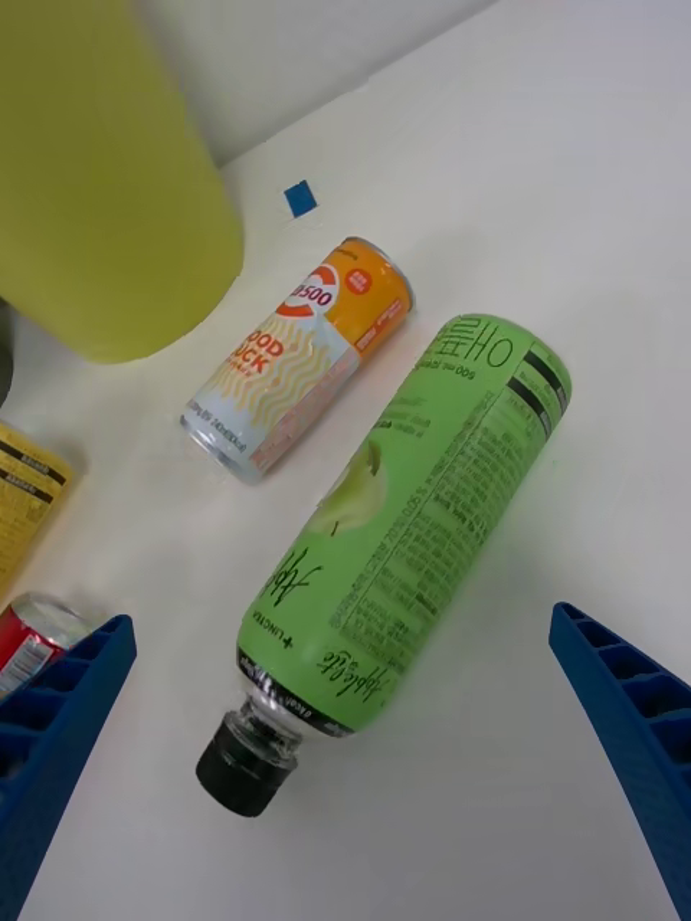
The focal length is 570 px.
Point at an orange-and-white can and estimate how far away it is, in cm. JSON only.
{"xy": [297, 361], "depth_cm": 27.6}
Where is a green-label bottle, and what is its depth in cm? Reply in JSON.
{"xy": [412, 518], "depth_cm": 19.9}
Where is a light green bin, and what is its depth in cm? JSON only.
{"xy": [101, 202], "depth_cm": 29.8}
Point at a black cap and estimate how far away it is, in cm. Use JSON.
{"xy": [249, 760], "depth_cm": 19.5}
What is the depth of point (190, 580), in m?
0.293
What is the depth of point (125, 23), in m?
0.284
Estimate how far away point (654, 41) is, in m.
0.359
